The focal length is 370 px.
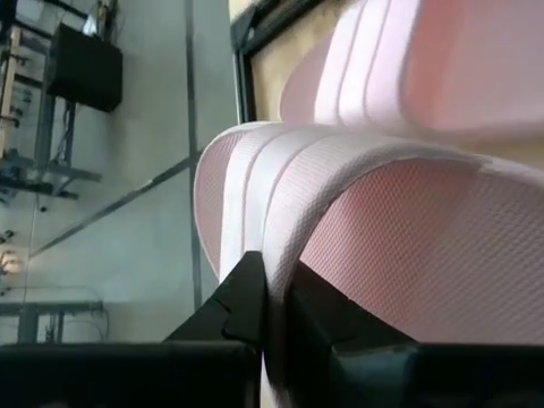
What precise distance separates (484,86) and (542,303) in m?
0.148

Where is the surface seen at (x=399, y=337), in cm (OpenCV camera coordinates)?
(2.1, 2.2, 6.2)

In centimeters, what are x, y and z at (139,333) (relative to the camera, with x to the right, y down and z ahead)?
(-88.3, 86.7, 237.1)

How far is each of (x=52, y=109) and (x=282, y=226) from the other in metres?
3.663

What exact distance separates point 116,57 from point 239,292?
3765 millimetres

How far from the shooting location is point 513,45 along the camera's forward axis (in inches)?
8.39

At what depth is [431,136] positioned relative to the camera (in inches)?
9.38

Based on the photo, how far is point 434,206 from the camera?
128mm

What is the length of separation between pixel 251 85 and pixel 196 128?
181.6 centimetres

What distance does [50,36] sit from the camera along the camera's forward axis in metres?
3.127

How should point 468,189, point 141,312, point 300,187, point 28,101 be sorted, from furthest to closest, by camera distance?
point 28,101, point 141,312, point 468,189, point 300,187

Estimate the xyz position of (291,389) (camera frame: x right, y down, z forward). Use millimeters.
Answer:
(4, 41, 82)

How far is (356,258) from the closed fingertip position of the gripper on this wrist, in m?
0.042

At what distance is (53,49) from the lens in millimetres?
2878

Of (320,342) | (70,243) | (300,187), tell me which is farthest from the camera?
(70,243)

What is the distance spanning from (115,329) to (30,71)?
7.820 feet

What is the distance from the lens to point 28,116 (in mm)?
3013

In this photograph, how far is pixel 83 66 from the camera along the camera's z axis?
2.990m

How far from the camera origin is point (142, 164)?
2.761 metres

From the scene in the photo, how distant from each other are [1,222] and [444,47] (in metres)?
5.190

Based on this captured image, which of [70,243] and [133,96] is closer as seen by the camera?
[133,96]

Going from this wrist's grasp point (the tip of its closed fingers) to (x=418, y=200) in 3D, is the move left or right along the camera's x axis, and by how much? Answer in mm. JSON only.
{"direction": "right", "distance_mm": 49}

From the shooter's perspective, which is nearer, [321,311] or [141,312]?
[321,311]

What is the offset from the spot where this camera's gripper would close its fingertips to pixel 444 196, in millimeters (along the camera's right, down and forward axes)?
(56, -23, 17)

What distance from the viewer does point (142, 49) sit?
311.2 cm

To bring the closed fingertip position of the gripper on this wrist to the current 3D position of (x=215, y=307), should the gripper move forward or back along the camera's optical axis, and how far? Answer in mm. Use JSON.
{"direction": "back", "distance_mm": 41}

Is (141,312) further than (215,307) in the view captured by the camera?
Yes
